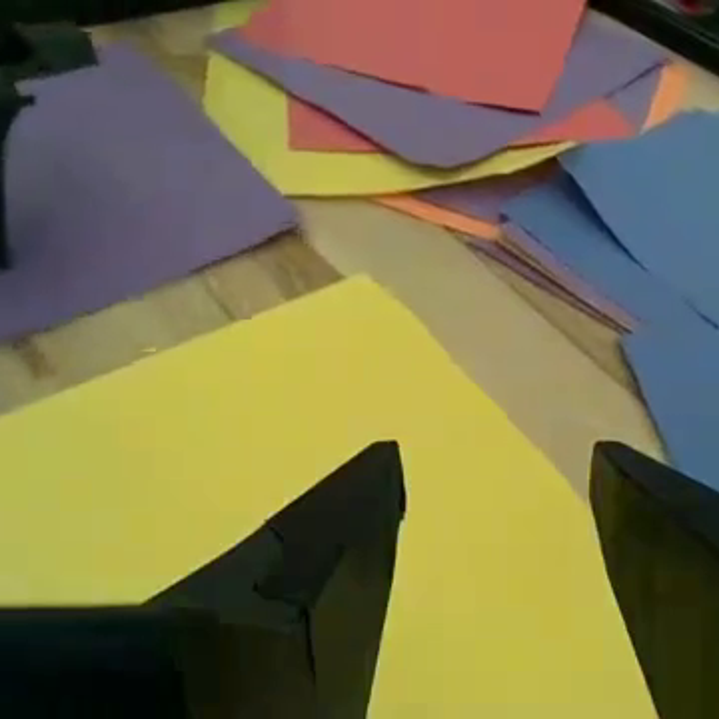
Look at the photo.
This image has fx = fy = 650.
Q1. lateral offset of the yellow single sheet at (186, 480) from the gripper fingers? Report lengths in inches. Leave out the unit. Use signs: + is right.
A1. -4.2

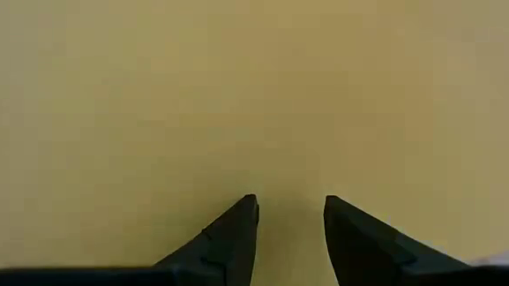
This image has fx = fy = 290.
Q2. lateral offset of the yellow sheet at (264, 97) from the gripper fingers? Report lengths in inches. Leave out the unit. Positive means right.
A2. -0.4

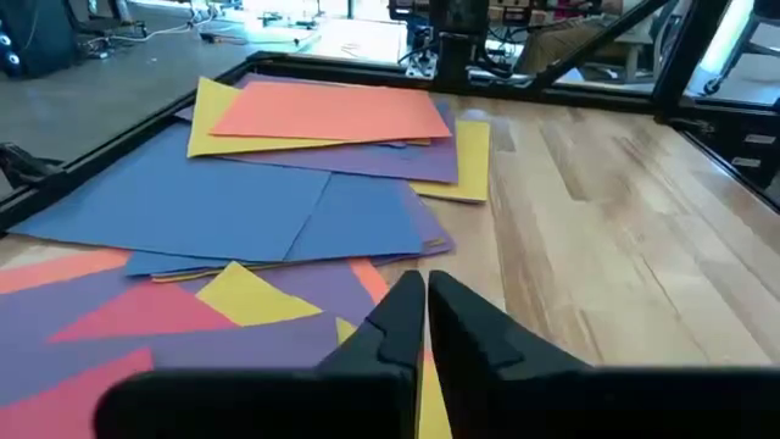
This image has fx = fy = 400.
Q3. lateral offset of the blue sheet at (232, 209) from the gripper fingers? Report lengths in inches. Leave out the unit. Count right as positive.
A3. -6.1

